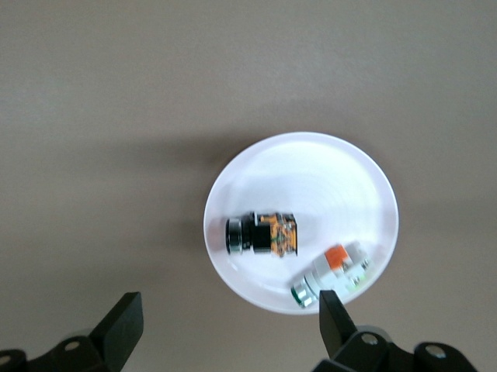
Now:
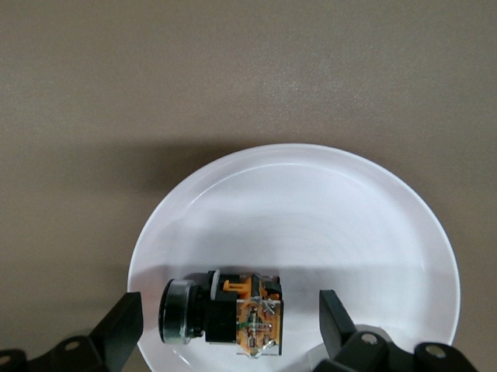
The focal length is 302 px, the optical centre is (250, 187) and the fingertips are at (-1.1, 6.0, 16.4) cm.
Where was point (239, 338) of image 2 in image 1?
[272, 246]
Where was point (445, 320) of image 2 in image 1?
[392, 228]
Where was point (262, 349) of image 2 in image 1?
[286, 252]
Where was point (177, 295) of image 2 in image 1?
[234, 227]
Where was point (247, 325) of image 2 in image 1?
[276, 239]
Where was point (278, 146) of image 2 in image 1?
[288, 134]
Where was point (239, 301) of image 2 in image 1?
[271, 225]
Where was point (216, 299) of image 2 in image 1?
[258, 225]
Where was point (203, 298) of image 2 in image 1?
[250, 225]
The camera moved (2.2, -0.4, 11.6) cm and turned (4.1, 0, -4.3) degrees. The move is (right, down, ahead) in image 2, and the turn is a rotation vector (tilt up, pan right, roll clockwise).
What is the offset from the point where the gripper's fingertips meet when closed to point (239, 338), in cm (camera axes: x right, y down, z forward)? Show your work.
Same point in image 1: (272, 246)
Lens distortion: small
Without the rotation = (272, 246) rotated by (-4.1, 0, 4.3) degrees = (267, 270)
Shift in y = 270 - 338 = -68 px
Pixels from centre = 270 - 187 = 83 px
Depth = (focal length × move down - pixels from centre × move ahead) / shift = (302 × (-0.4) - 83 × 11.6) / (-68) = (-120.8 - 962.8) / (-68) = -1083.6 / (-68) = 15.9 cm
Right of the camera ≈ -0.6 cm
Down from the camera ≈ 8.1 cm
Offset = (right, down, depth) - fingertips = (-0.6, 8.1, 15.9) - (-1.1, 6.0, 16.4) = (0.5, 2.1, -0.5) cm
Would closing now pinch that exact spot? no
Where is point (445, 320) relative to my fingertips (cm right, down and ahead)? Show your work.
Same point in image 1: (392, 228)
Lens distortion: small
Without the rotation = (392, 228) rotated by (-4.1, 0, 4.3) degrees = (390, 261)
Shift in y = 261 - 320 = -59 px
Pixels from centre = 261 - 187 = 74 px
Depth = (focal length × move down - pixels from centre × move ahead) / shift = (302 × (-0.4) - 74 × 11.6) / (-59) = (-120.8 - 858.4) / (-59) = -979.2 / (-59) = 16.6 cm
Right of the camera ≈ 10.9 cm
Down from the camera ≈ 7.5 cm
Offset = (right, down, depth) - fingertips = (10.9, 7.5, 16.6) - (-1.1, 6.0, 16.4) = (12.0, 1.5, 0.2) cm
Would closing now pinch that exact spot? no
